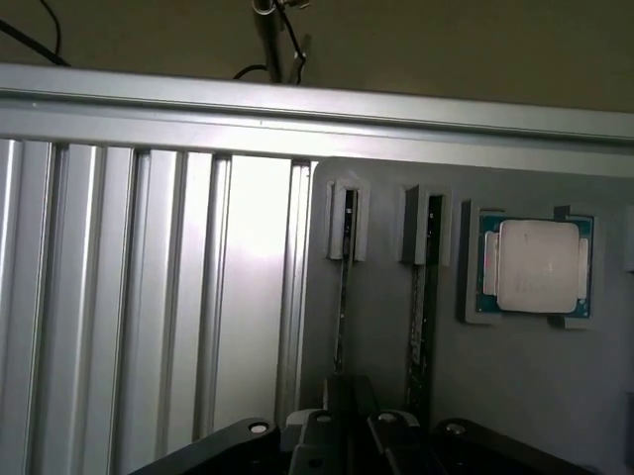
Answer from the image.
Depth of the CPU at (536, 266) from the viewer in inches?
~6.9 inches
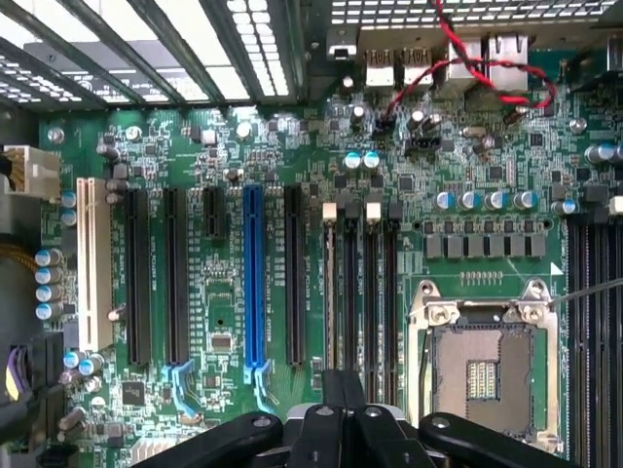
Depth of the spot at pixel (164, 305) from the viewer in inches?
~7.9 inches
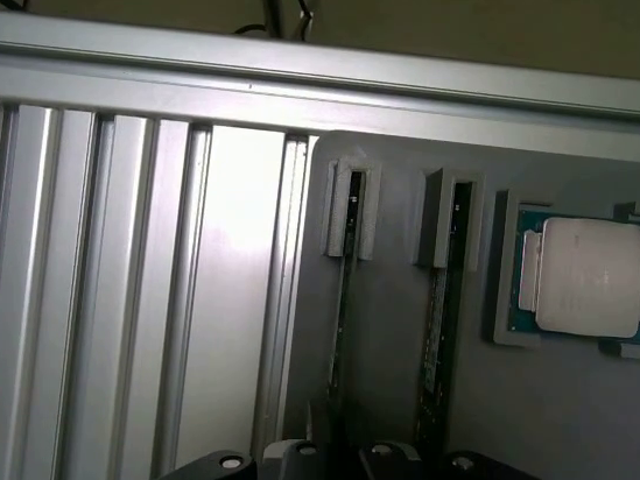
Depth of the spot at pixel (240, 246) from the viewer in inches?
~7.4 inches
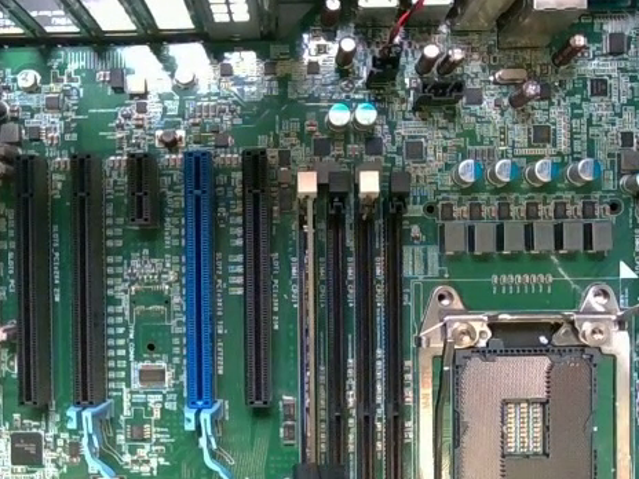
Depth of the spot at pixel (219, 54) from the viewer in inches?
~8.0 inches
